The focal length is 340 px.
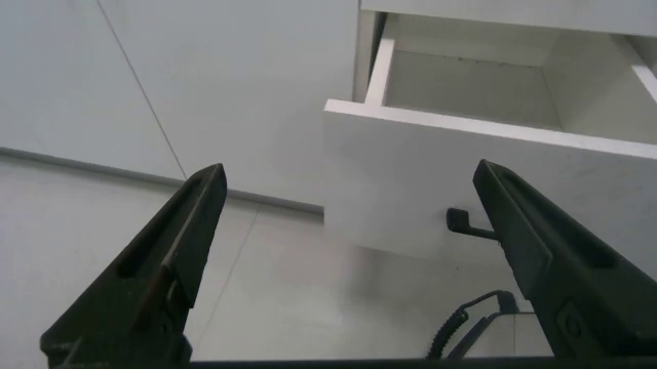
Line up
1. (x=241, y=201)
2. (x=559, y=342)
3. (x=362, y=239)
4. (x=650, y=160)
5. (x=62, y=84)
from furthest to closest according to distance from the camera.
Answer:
(x=241, y=201) > (x=62, y=84) > (x=362, y=239) > (x=650, y=160) > (x=559, y=342)

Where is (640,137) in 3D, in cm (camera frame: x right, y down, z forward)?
(35.6, -5.7, 37.7)

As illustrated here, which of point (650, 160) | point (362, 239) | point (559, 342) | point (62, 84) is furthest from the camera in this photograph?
point (62, 84)

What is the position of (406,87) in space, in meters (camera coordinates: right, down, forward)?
(0.138, -0.176, 0.586)

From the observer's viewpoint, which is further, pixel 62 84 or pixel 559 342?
pixel 62 84

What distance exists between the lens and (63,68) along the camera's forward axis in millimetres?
557

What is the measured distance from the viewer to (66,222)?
78.8 centimetres

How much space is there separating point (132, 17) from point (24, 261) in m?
0.629

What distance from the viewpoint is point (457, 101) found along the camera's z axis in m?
0.561

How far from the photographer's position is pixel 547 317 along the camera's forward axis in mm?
89

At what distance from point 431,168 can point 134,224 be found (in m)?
0.736

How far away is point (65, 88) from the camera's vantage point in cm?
59.4

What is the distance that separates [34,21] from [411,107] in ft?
1.937

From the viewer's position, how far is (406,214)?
35.5cm

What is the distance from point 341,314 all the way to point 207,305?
0.263 m

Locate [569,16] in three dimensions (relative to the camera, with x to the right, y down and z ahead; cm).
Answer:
(25.2, -17.8, 34.4)

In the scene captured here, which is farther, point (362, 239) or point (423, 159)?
point (362, 239)

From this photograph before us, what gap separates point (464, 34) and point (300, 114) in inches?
13.93

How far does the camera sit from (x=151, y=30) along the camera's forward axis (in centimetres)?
46.5

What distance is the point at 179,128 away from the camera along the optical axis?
23.81 inches

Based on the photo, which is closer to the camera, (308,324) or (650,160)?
(650,160)

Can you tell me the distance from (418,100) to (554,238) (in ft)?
1.655

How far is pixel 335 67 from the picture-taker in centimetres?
44.7
